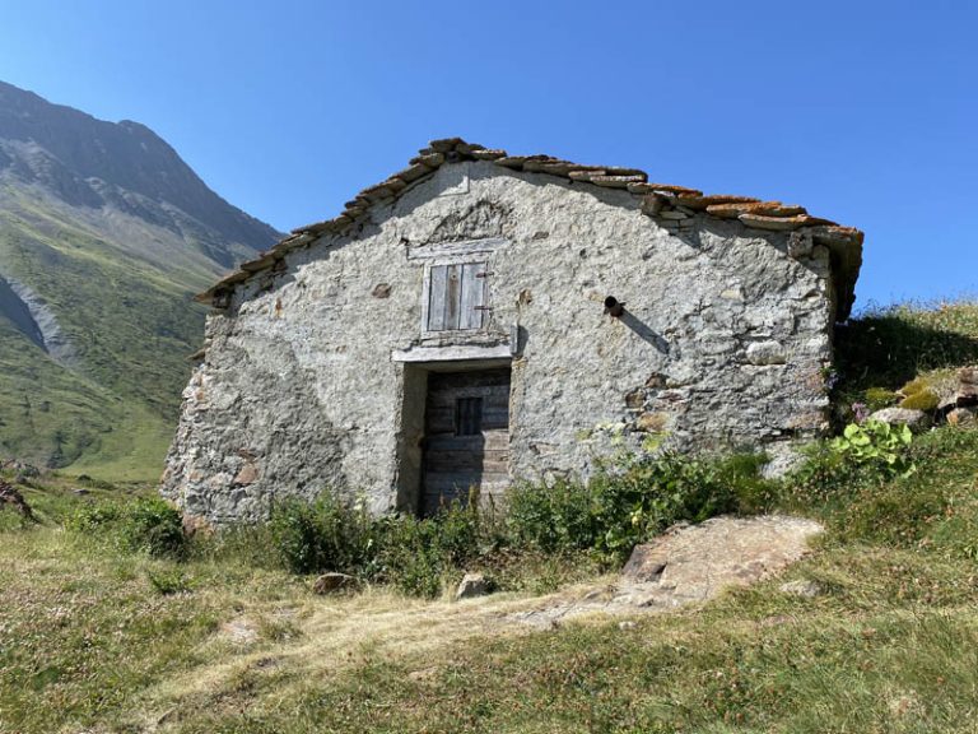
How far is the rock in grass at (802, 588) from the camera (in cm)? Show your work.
Edge pixels: (779, 585), (820, 592)
True size ≈ 24.6 cm
Size in pixels = √((820 − 779)² + (592 − 585)²) = 42 px
Focal length ≈ 790 px
Depth = focal length × true size / size in pixels = 790 × 24.6 / 42 = 462.7 cm
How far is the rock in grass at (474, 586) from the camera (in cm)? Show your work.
Edge pixels: (457, 587), (489, 587)
True size ≈ 26.7 cm
Size in pixels = 489 − 457 = 32 px
Depth = focal length × true size / size in pixels = 790 × 26.7 / 32 = 659.2 cm
